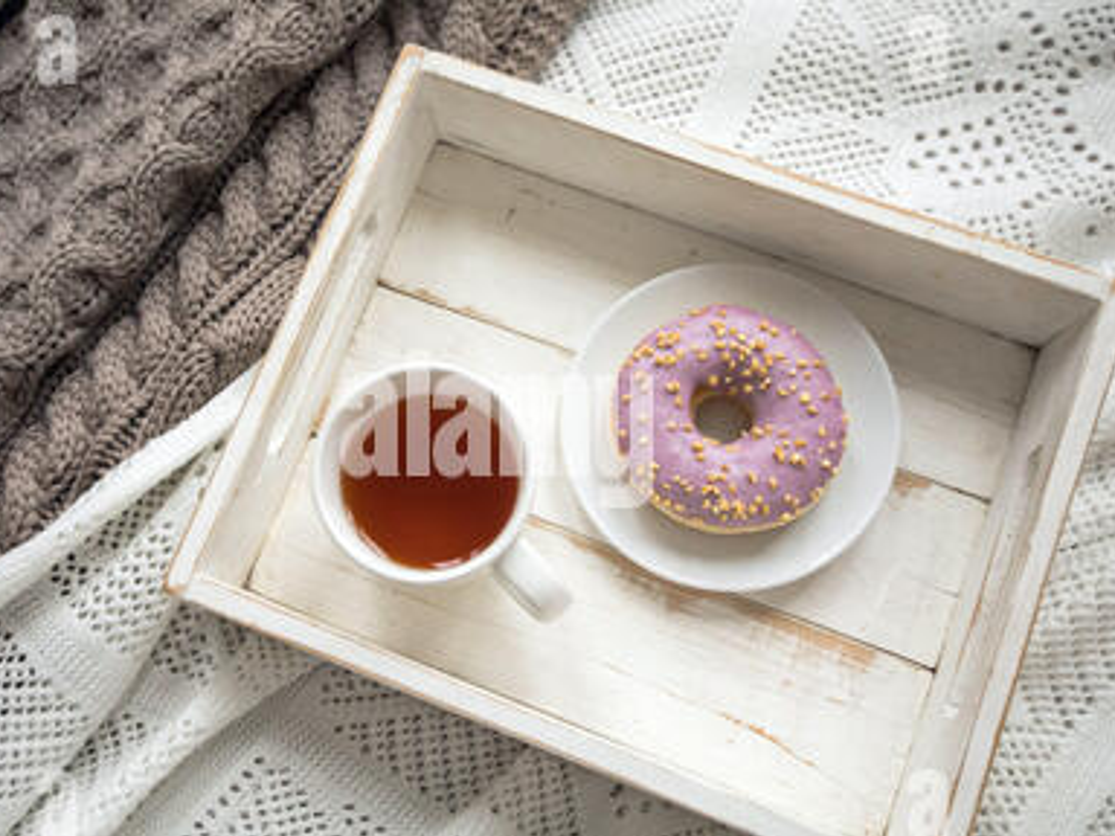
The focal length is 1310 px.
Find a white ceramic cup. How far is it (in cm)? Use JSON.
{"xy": [506, 541], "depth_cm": 51.1}
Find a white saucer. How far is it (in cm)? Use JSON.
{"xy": [756, 547], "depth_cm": 55.7}
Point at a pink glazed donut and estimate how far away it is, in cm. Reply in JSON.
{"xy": [768, 404], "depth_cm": 55.7}
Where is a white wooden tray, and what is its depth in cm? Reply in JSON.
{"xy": [646, 651], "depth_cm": 55.4}
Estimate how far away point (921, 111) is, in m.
0.595
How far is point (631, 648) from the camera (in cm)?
55.4
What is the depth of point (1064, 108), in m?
0.587
